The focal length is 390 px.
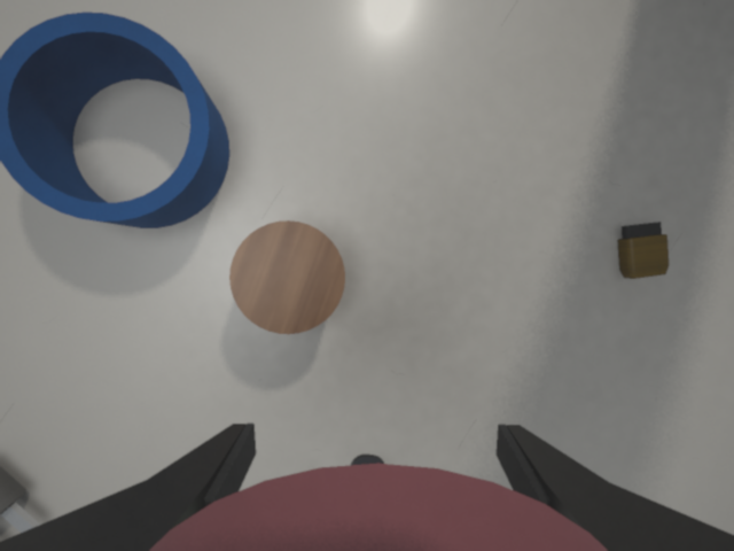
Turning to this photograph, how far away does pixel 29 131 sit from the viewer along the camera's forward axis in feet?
0.61

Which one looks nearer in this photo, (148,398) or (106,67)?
(106,67)

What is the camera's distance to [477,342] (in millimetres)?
260

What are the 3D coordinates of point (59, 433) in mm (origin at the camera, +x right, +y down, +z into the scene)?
(-177, 91, 226)

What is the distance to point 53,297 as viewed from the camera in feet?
0.73

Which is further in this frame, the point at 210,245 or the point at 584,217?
the point at 584,217

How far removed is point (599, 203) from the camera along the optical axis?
0.876 ft

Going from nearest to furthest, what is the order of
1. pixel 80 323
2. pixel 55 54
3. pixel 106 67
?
pixel 55 54, pixel 106 67, pixel 80 323

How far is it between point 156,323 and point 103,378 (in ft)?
0.14

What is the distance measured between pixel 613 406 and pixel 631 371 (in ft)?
0.09

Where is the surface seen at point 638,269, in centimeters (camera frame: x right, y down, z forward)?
(18.0, -0.4, 26.0)

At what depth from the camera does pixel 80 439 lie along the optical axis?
8.97 inches

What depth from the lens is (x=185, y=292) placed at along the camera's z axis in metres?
0.23

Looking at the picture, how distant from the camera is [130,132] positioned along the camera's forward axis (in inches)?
8.79

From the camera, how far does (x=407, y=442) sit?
0.840 feet

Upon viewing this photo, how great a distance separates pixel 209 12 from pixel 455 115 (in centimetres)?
15.7

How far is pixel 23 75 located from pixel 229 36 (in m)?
0.10
